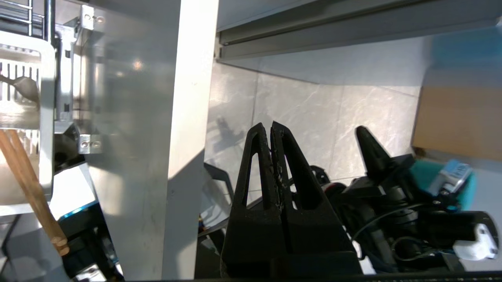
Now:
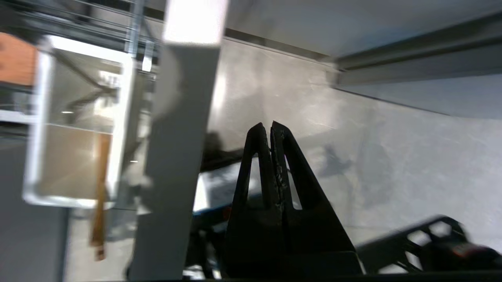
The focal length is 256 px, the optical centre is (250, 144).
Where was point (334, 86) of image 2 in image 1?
[219, 60]
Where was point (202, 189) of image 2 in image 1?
[85, 181]
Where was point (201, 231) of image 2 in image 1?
[92, 226]
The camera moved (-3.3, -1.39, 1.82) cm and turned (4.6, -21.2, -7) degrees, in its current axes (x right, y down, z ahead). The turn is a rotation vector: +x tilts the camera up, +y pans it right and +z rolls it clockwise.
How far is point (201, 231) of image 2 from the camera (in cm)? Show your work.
Match in image 1: (92, 226)
Lens distortion: small
Without the rotation = (92, 226) rotated by (-4.6, 21.2, 7) degrees = (192, 224)
Shift in x = 192 − 201 = -9 px, too small to triangulate
Depth ≈ 69.0 cm
